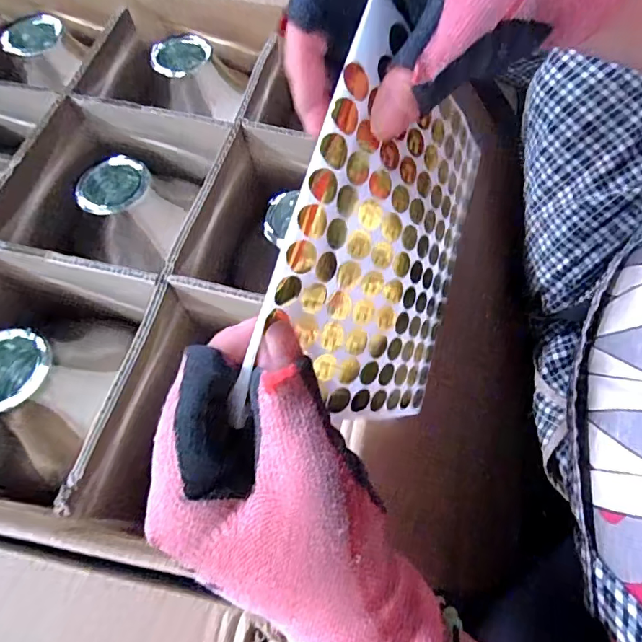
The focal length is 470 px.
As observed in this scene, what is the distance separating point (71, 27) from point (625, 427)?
0.61 metres

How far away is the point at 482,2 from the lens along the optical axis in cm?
15.3

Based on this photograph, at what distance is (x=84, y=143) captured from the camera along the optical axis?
430 millimetres

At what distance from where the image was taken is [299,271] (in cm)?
16.8

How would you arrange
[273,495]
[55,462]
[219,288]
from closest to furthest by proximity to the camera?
[273,495], [219,288], [55,462]

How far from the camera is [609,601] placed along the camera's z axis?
20.7cm

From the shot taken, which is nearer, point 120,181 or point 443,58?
point 443,58

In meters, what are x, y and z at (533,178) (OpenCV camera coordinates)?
(0.189, -0.126, 0.390)

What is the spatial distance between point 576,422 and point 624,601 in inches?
3.10

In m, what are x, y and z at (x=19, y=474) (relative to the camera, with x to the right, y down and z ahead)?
(-0.204, 0.104, 0.368)

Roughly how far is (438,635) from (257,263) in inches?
13.02

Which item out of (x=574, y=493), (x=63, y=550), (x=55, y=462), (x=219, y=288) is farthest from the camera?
(x=55, y=462)

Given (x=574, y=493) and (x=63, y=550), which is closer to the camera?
(x=574, y=493)

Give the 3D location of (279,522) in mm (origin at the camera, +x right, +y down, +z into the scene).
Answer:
(-11, 60, 150)

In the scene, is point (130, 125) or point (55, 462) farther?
point (130, 125)

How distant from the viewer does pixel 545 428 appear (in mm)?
348

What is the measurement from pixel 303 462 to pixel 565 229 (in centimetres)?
31.9

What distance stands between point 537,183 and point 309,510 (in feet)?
1.15

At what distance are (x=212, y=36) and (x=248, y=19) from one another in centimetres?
5.3

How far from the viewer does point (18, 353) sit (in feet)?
1.06

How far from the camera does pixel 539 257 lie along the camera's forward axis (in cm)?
39.3

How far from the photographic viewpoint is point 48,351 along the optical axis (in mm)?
334

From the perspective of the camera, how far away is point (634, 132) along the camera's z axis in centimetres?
32.2
